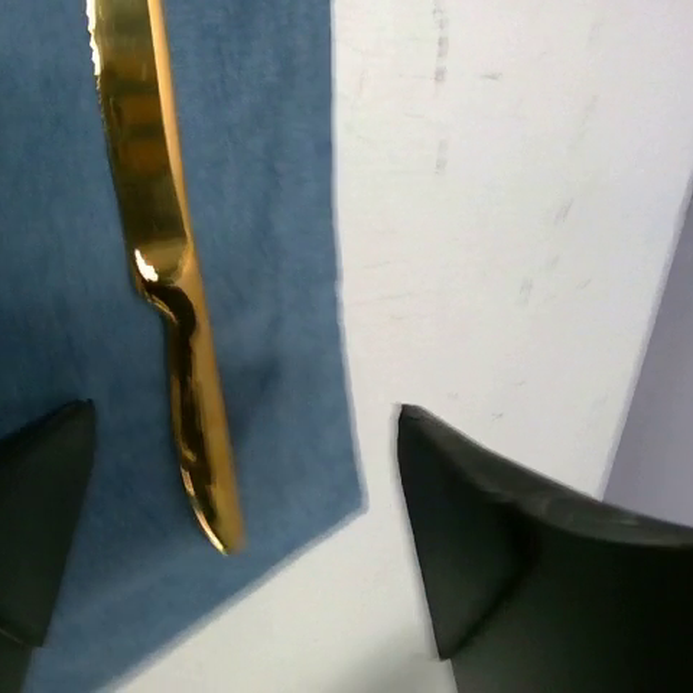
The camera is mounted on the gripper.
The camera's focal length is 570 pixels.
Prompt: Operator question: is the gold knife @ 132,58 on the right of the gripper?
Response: no

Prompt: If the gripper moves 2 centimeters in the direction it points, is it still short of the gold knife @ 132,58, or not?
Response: yes

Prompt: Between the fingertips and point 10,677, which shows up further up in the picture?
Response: the fingertips

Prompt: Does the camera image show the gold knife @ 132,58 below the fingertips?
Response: no

